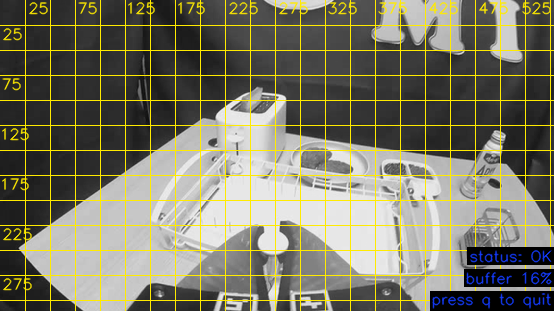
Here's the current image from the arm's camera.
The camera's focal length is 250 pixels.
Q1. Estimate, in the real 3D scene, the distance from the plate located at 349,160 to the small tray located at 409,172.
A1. 0.173 meters

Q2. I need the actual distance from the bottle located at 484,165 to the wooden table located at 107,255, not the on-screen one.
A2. 0.801 meters

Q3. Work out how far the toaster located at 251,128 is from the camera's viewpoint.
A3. 0.490 meters

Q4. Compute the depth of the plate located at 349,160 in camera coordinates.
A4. 0.672 meters

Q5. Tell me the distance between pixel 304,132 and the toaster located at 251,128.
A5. 0.414 meters

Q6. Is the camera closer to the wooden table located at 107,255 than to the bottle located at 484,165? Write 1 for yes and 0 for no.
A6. 1

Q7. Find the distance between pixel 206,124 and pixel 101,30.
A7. 0.544 meters

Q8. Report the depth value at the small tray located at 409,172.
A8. 0.612 meters

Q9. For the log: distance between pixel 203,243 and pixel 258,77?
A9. 0.652 meters

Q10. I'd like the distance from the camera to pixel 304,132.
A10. 0.876 meters

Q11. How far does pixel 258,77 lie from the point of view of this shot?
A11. 0.804 meters

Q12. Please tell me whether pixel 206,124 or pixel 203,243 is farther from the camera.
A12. pixel 206,124

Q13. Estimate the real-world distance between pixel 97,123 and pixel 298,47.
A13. 0.758 meters

